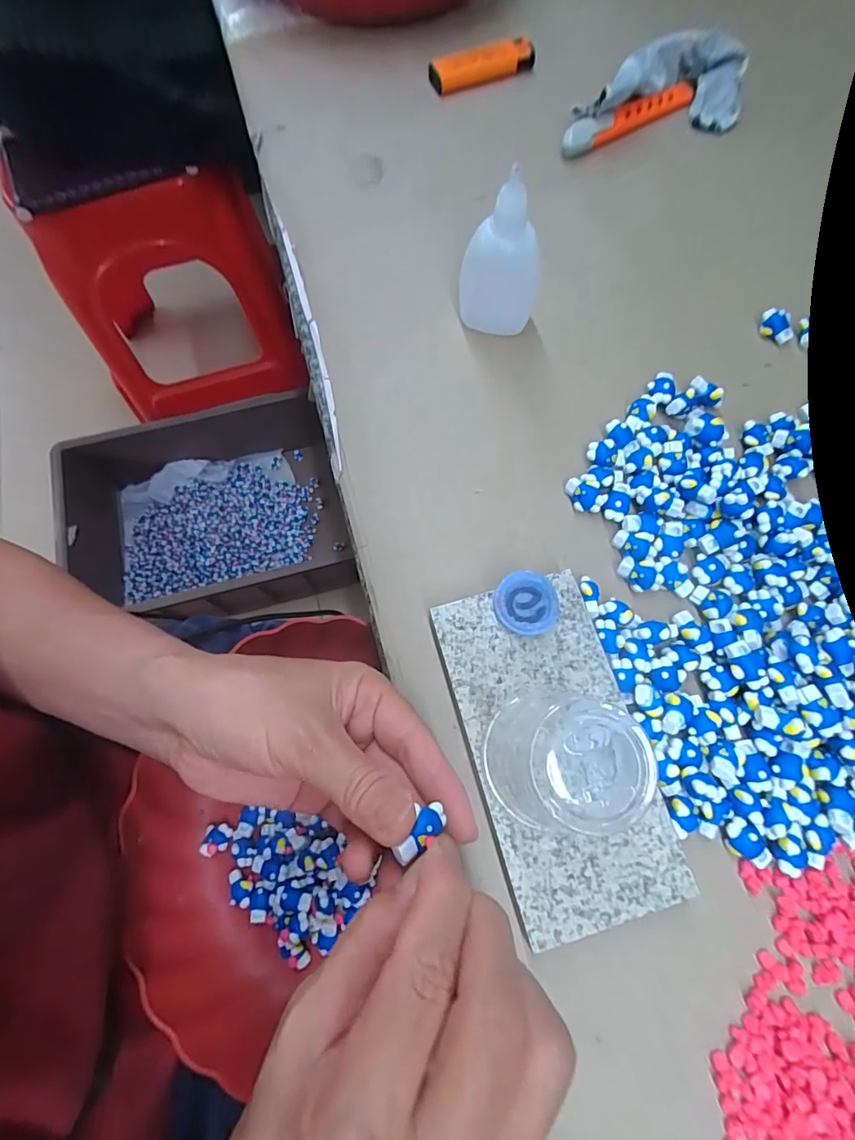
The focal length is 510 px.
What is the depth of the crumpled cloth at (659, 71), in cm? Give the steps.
Opposite edges: (575, 107), (736, 123)
Physical size ≈ 11.8 cm
Size in the image = sqrt((736 - 575)^2 + (123 - 107)^2) = 162 px
Depth = focal length * physical size / size in the image = 510 * 11.8 / 162 = 37.1 cm
